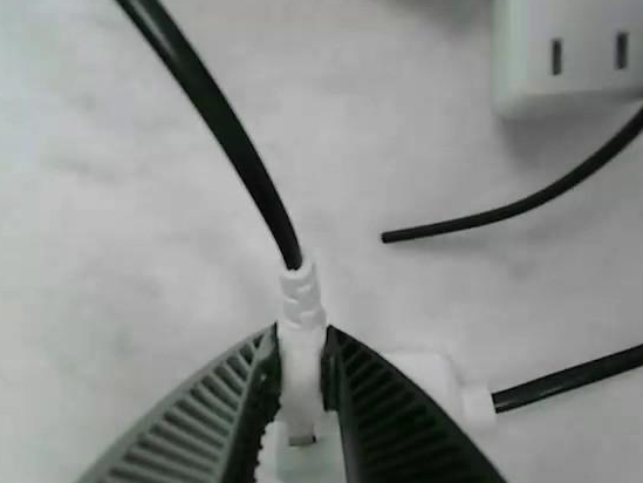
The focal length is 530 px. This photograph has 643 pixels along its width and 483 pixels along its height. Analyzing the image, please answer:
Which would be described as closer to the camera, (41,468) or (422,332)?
(422,332)

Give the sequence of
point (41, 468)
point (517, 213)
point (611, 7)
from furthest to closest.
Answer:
point (41, 468) → point (517, 213) → point (611, 7)

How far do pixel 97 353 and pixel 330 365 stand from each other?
0.276 feet

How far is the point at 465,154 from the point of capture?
134mm

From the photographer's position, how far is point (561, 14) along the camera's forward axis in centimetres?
11.0

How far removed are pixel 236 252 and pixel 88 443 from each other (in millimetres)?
85

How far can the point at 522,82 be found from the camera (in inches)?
4.50

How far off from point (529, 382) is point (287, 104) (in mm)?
100

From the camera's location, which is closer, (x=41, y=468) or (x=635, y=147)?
(x=635, y=147)

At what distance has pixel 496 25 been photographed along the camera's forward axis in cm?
12.3

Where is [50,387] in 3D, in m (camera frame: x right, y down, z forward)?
(-0.087, 0.047, 0.171)

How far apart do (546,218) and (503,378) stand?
0.150 ft

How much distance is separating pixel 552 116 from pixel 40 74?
13.5 centimetres

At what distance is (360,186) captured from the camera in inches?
5.53

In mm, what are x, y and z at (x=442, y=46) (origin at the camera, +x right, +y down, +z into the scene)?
(29, -47, 129)

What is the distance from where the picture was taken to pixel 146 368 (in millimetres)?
163

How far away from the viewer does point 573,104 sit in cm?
11.8

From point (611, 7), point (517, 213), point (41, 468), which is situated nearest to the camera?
point (611, 7)

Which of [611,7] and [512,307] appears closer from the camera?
[611,7]

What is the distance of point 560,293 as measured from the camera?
13.9 cm

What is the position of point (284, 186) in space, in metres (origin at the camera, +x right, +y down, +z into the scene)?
(-0.010, -0.015, 0.143)

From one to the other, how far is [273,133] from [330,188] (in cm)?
2.1

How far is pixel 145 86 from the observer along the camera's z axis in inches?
5.62
